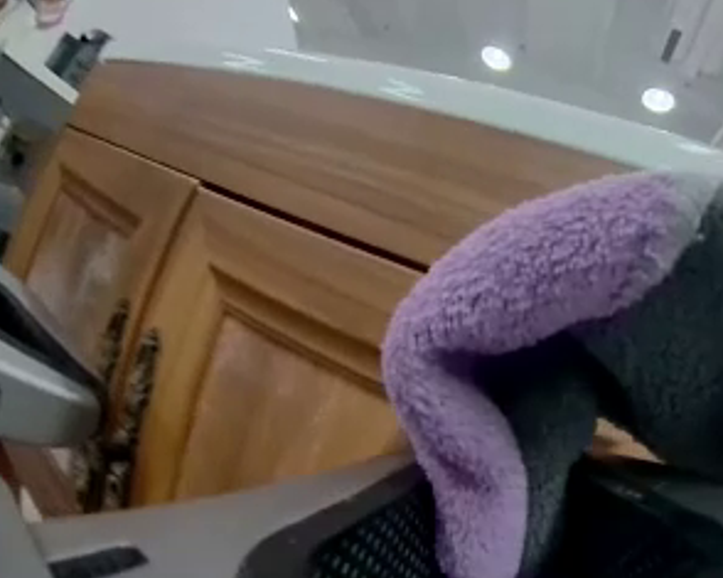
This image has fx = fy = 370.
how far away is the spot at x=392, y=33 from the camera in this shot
~5479 millimeters

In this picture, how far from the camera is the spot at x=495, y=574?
~68 millimeters

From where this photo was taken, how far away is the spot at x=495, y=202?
~141 millimeters

